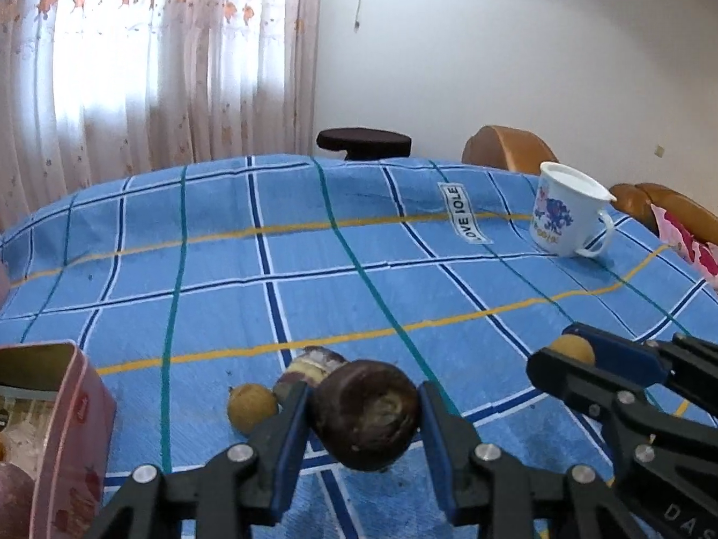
Question: In a largest-first ranking, would it be wrong to place the dark brown round fruit at (363, 411) behind the white mug?
Answer: No

Question: Using a heat-style depth colormap where near is light and far is dark, would the dark brown round fruit at (363, 411) or the white mug be the darker patch? Answer the dark brown round fruit at (363, 411) or the white mug.
Answer: The white mug

Question: To look directly at the white mug, should a person sharing the camera's viewpoint turn left or right?
Answer: Right

Question: If a sheet were pulled sideways across the picture so it covered the dark brown round fruit at (363, 411) before the white mug, which side would it come from, right or left?
Answer: Left

Question: In a smallest-to-largest lineup, would putting the dark brown round fruit at (363, 411) after the white mug be a mistake?
Answer: Yes

Question: Someone says the white mug is farther from the camera than the dark brown round fruit at (363, 411). Are they right?
Answer: Yes

